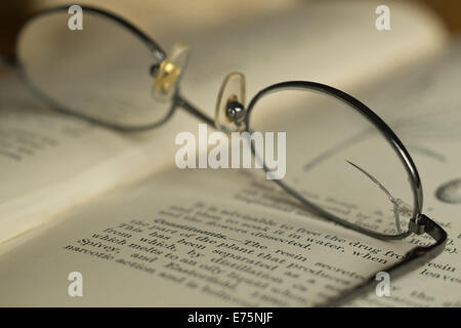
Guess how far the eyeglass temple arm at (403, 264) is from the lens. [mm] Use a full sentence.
In camera coordinates, the eyeglass temple arm at (403, 264) has a depth of 211 millimetres.
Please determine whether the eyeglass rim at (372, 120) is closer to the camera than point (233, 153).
Yes.
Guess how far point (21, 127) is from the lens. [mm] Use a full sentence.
Point (21, 127) appears at a camera distance of 273 millimetres.
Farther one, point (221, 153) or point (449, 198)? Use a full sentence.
Between point (221, 153) and point (449, 198), the object deeper in the scene is point (221, 153).
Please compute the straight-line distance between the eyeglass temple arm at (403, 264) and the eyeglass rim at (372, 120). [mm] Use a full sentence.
The eyeglass temple arm at (403, 264) and the eyeglass rim at (372, 120) sit about 35 millimetres from each other.
